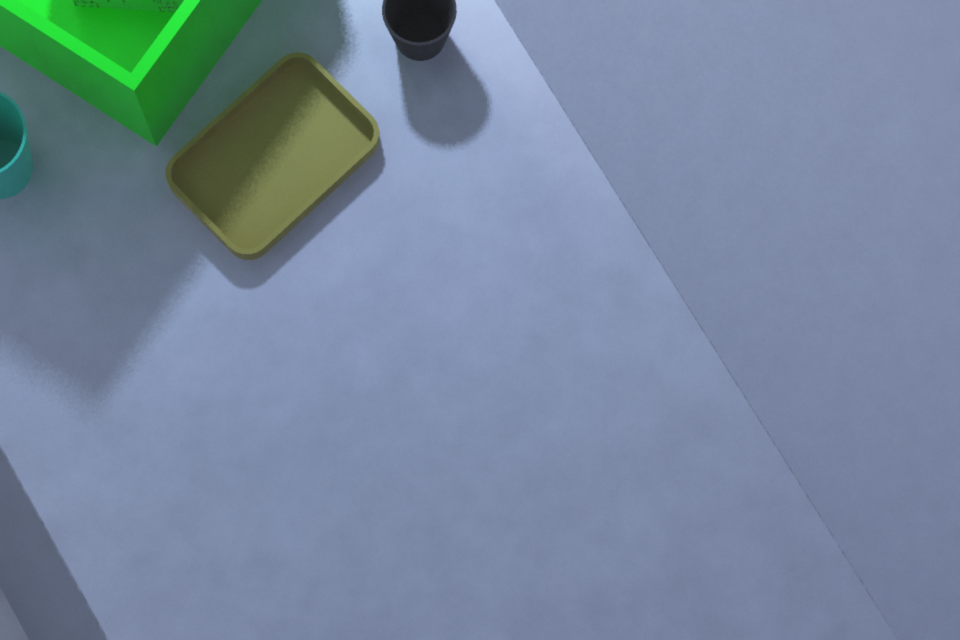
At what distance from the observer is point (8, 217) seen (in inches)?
92.12

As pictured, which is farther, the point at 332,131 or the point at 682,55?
the point at 682,55

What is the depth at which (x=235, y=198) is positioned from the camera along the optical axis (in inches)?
92.28

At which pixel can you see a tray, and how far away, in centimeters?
(273, 155), 235.5 centimeters

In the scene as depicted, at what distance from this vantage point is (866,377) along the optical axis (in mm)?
3279

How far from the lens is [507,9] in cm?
340.0

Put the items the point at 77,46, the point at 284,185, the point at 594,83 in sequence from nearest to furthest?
the point at 77,46 < the point at 284,185 < the point at 594,83

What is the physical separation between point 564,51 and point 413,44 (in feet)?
3.61

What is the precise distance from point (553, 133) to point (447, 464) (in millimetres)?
352

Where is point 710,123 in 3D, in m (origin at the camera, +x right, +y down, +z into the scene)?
(0.328, -0.280, 3.363)

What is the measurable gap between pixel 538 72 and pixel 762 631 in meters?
0.60

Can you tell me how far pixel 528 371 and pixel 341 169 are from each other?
0.27 meters

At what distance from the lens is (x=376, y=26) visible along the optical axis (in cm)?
239.1

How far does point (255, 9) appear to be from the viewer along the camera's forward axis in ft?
7.85

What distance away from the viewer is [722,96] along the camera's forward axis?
11.065ft

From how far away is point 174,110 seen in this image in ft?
7.69

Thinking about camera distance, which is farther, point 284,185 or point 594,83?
point 594,83

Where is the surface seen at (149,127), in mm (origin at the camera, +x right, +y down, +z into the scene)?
(-322, -187, 2302)
